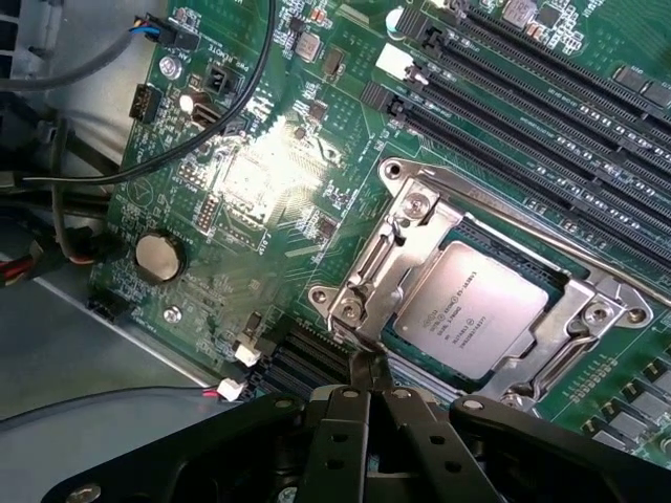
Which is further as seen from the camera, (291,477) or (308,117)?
(308,117)

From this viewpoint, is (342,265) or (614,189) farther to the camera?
(342,265)

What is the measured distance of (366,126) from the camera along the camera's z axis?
13.9 cm

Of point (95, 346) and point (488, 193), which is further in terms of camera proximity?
point (95, 346)

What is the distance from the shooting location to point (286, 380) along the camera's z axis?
0.574ft

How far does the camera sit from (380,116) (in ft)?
0.449

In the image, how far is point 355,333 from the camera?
15.9cm

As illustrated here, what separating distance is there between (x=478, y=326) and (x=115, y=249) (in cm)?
14.7

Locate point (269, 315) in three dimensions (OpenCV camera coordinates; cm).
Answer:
(-2.7, 2.5, 17.2)

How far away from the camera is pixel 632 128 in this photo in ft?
0.393

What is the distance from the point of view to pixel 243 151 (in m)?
0.152

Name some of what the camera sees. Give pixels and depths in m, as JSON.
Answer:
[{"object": "socket", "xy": [419, 224], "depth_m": 0.140}, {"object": "retention lever", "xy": [417, 373], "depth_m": 0.159}, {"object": "cpu", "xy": [477, 308], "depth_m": 0.142}]

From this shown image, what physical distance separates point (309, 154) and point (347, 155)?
14 mm

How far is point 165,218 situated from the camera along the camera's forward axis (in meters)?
0.170

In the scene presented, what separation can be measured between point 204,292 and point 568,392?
5.85 inches

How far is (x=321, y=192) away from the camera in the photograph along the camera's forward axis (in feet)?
0.492

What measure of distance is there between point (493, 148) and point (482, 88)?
1.8 centimetres

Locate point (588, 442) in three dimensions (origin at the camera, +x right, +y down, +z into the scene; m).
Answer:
(0.054, 0.040, 0.086)
